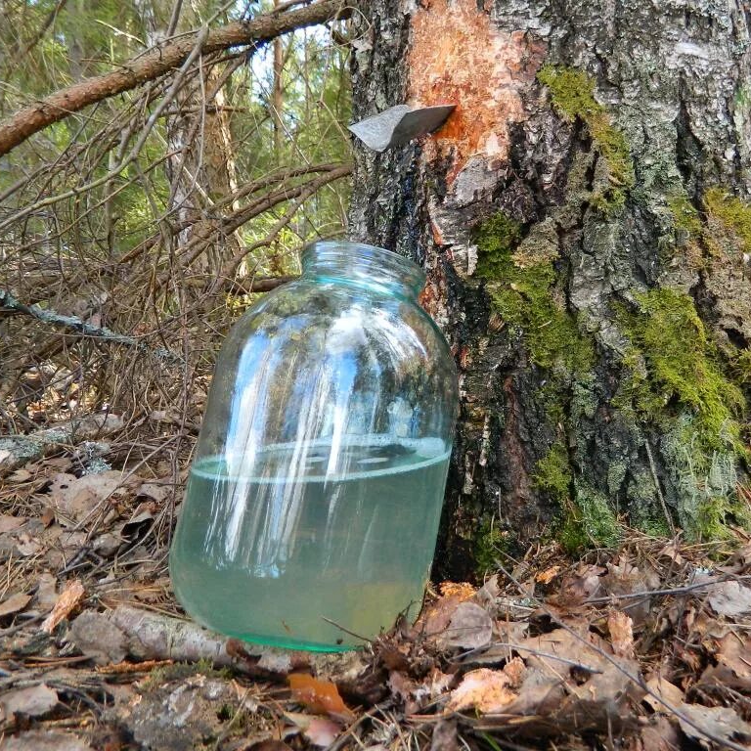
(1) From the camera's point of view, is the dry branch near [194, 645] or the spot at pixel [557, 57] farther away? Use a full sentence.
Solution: Given the spot at pixel [557, 57] and the dry branch near [194, 645], the farther one from the lens is the spot at pixel [557, 57].
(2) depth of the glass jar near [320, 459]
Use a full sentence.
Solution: The glass jar near [320, 459] sits 46.0 cm from the camera.
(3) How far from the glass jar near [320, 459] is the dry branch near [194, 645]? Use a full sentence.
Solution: The distance separating the dry branch near [194, 645] and the glass jar near [320, 459] is roughly 11.8 cm.
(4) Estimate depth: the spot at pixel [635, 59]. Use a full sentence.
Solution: Measured from the camera, the spot at pixel [635, 59] is 50.3 cm away.
